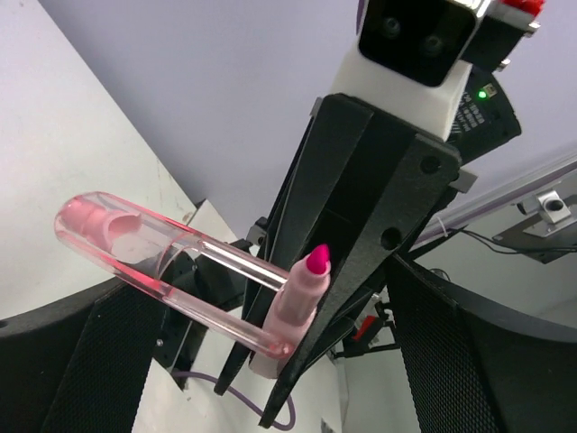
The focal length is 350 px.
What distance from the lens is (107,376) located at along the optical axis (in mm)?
98

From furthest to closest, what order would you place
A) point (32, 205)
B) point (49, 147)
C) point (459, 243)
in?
point (459, 243)
point (49, 147)
point (32, 205)

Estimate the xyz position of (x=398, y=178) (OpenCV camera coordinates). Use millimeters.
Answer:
(41, -16, 140)

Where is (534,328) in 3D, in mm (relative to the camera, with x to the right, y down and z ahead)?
(48, 22, 70)

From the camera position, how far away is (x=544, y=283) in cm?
186.6

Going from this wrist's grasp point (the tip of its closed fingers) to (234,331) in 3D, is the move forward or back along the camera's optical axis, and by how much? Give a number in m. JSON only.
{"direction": "back", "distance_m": 0.046}

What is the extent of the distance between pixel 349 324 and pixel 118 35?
69.7cm

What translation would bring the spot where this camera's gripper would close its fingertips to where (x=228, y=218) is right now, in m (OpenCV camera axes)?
(-0.139, -0.025, 0.641)

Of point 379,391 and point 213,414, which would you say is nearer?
point 213,414

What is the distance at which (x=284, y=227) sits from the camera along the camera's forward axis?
0.460 feet

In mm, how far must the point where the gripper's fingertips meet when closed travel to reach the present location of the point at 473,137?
148

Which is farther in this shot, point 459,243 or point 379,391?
point 379,391

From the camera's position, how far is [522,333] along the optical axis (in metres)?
0.066

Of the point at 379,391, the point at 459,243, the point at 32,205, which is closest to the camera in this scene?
the point at 32,205

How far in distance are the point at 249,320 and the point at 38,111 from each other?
0.510 m

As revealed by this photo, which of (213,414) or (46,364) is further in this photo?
(213,414)

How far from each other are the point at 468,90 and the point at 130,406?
22.0cm

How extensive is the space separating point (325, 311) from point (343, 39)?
618 millimetres

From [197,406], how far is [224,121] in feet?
1.647

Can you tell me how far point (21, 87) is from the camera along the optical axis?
463 millimetres

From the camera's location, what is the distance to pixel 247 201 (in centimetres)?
77.0

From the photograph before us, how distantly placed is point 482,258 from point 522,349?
198.3 cm

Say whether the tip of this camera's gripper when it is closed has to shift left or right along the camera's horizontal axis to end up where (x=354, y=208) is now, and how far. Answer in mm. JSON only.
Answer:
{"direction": "right", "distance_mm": 35}

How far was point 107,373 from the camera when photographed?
0.098 m

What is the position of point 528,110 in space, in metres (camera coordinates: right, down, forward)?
(0.435, -0.201, 0.644)

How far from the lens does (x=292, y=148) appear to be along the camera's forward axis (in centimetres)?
71.6

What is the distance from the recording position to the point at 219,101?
68.3cm
